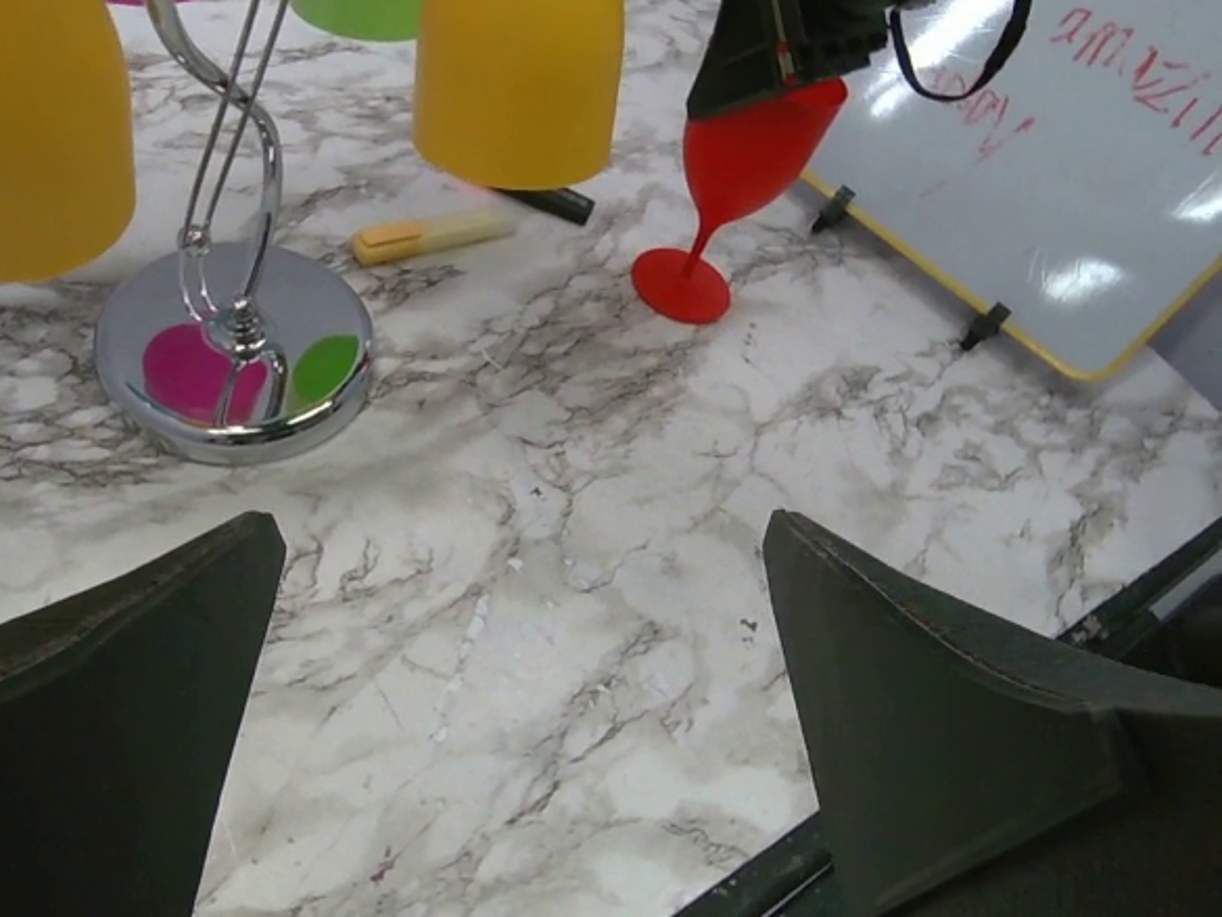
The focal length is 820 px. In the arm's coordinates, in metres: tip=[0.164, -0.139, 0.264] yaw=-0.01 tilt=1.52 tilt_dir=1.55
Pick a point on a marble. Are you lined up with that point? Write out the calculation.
Marble: pixel (523, 709)
Going straight down, the gripper lands at: (396, 819)
Gap right in the picture ≈ 0.054 m
Gap up in the picture ≈ 0.053 m
Picture right, in the arm's axes = (cos(yaw), sin(yaw)) = (cos(-0.01), sin(-0.01)) = (1.000, -0.010)
Picture up, in the arm's axes = (-sin(yaw), cos(yaw)) = (0.010, 1.000)
Move = gap right * picture right + gap up * picture up = 0.054 * (1.000, -0.010) + 0.053 * (0.010, 1.000) = (0.055, 0.052) m
Target = tip + move = (0.164, -0.139) + (0.055, 0.052) = (0.219, -0.087) m
Length of the move = sqrt(0.055^2 + 0.052^2) = 0.076 m
Lined up (within 0.02 m)? 0.076 >= 0.02, so no
